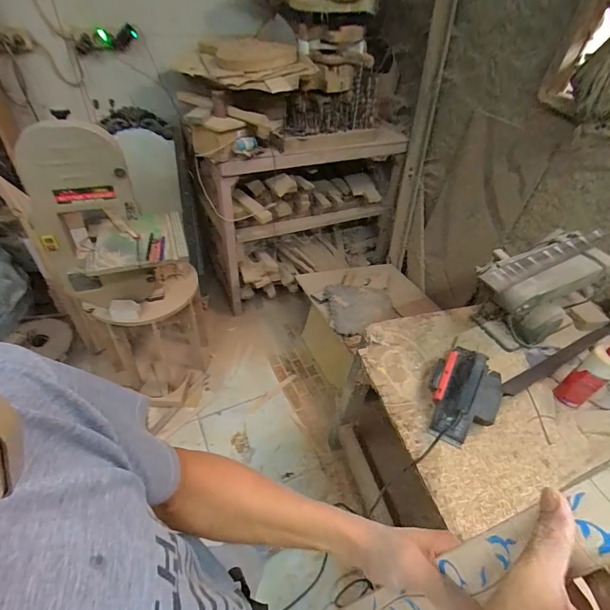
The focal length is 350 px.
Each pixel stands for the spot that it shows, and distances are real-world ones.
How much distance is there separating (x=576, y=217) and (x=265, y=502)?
1.445 meters

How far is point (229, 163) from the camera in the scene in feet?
4.298

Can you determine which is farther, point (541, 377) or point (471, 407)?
point (541, 377)

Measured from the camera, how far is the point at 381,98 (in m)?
1.616

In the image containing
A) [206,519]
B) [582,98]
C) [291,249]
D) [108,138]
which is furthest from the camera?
[291,249]

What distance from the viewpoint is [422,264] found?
6.010 ft

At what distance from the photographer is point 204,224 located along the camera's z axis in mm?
1785

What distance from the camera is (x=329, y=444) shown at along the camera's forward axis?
1.471 metres

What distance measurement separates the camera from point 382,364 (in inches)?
37.23

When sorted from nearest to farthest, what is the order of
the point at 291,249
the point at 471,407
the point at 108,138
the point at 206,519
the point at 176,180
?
the point at 206,519
the point at 471,407
the point at 108,138
the point at 176,180
the point at 291,249

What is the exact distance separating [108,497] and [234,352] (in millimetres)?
1545

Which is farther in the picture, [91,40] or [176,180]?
[176,180]

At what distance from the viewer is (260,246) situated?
171.0 centimetres

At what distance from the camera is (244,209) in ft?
4.926

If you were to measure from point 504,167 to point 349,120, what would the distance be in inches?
27.45

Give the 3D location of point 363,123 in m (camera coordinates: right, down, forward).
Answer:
(0.276, -0.847, 1.653)

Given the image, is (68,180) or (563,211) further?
(563,211)

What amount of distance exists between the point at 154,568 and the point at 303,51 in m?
1.623

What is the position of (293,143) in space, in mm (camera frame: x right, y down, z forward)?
(-45, -648, 1421)

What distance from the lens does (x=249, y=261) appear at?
5.627ft

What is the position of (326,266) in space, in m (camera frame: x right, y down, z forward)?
(0.116, -0.205, 1.904)

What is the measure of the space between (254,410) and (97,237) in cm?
91.2

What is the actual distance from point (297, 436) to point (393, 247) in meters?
1.136
